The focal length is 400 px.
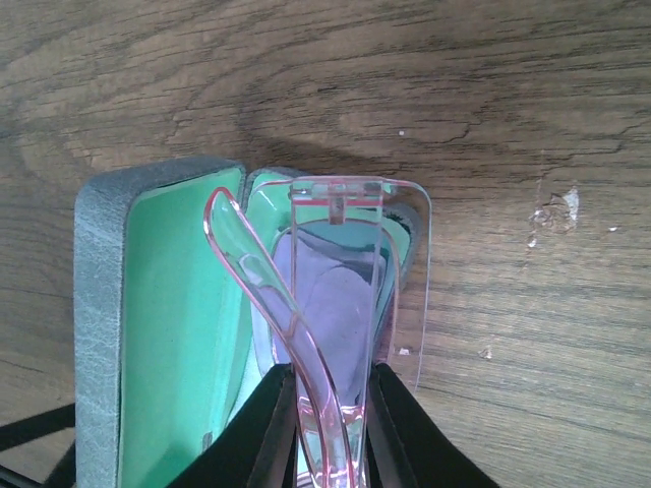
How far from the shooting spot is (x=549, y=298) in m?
0.140

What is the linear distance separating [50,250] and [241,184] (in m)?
0.160

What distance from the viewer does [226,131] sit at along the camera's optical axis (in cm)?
17.1

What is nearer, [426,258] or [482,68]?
[482,68]

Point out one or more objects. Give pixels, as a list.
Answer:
- sunglasses (336, 295)

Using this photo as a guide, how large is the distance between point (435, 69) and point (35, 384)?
339 mm

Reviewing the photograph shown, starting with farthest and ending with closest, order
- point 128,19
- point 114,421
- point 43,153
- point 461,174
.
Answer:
point 43,153, point 128,19, point 461,174, point 114,421

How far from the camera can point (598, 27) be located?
0.114 metres

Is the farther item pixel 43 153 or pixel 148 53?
pixel 43 153

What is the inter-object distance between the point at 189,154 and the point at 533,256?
0.487ft

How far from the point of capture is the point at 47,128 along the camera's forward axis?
0.697 feet

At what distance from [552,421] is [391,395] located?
0.378 ft

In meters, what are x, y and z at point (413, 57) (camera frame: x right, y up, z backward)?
(0.031, 0.064, -0.135)

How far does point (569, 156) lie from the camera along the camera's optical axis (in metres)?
0.126

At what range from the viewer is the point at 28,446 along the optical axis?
32.3cm

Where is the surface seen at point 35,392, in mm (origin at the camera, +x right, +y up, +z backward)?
(-216, -112, -294)

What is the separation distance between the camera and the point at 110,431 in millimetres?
116

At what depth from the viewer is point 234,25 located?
0.156m
